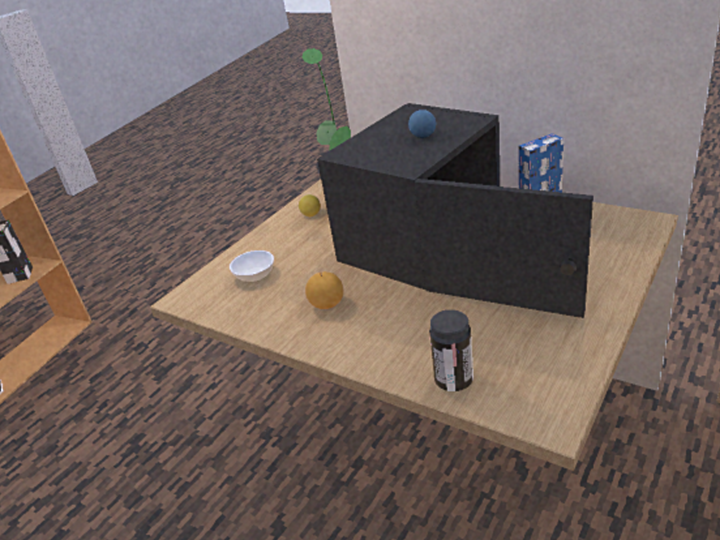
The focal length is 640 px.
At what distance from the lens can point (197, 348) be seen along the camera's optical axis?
2.241 metres

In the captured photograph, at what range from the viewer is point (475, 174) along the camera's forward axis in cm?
146.2

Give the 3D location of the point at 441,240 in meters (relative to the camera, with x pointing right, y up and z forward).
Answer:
(0.155, 0.056, 1.202)

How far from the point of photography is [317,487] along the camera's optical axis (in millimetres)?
1689

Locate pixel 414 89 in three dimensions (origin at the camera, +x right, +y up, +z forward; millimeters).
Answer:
(145, 484, 1690)

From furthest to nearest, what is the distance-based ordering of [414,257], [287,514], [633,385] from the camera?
1. [633,385]
2. [287,514]
3. [414,257]

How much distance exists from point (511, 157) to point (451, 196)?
0.575m

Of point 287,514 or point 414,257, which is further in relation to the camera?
point 287,514

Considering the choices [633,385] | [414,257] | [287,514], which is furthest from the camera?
[633,385]

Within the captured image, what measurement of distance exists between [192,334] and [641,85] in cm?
167.0

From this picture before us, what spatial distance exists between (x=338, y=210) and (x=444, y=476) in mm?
781

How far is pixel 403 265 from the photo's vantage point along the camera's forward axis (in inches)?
51.25

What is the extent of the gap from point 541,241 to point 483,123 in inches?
13.95

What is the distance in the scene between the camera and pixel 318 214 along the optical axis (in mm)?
1631

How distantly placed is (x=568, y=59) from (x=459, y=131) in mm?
340

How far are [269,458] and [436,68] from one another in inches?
45.26

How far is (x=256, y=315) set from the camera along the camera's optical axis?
131.2cm

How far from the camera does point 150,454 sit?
6.132 ft

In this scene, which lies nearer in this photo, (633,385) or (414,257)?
(414,257)

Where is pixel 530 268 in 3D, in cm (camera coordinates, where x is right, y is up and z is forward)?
(31.0, 0.4, 114.7)

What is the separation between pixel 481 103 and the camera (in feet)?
5.256

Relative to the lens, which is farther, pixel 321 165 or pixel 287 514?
pixel 287 514

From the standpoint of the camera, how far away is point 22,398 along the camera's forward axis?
2.156 meters
